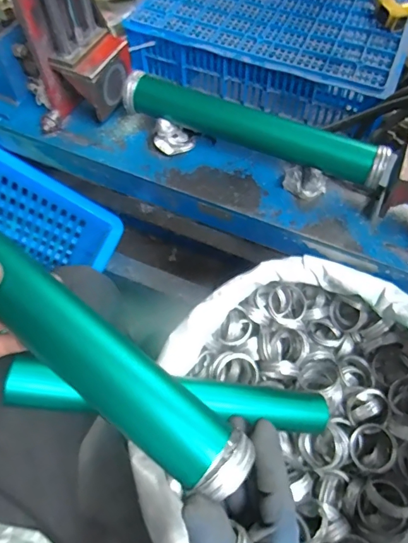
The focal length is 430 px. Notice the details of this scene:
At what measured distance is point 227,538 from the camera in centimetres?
28.2

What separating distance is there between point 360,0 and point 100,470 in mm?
1218

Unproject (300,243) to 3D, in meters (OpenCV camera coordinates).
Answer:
(0.129, -0.038, 0.572)

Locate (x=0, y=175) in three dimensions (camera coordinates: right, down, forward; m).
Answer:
(-0.340, -0.162, 0.742)

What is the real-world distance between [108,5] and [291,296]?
87.5 cm

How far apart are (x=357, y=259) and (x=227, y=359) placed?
214 millimetres

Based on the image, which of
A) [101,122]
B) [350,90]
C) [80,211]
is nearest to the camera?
[101,122]

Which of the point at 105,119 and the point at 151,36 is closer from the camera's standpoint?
the point at 105,119

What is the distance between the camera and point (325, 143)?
53.7 cm

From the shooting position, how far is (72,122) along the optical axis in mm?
661

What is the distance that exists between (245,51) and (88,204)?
1.675 feet

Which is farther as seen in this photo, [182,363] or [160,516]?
[182,363]

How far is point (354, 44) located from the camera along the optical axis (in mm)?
954

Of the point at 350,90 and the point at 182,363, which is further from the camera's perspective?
the point at 350,90

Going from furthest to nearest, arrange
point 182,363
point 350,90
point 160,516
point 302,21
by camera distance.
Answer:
point 302,21, point 350,90, point 182,363, point 160,516

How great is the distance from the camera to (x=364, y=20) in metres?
0.991

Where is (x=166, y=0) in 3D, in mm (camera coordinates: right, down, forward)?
(-91, -663, 1045)

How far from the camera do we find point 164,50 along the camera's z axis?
997mm

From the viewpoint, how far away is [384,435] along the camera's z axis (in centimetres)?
56.6

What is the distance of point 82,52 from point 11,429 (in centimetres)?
47.3

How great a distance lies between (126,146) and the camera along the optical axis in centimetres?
63.5

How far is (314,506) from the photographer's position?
20.50 inches

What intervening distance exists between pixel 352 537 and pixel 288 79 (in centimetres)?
84.4
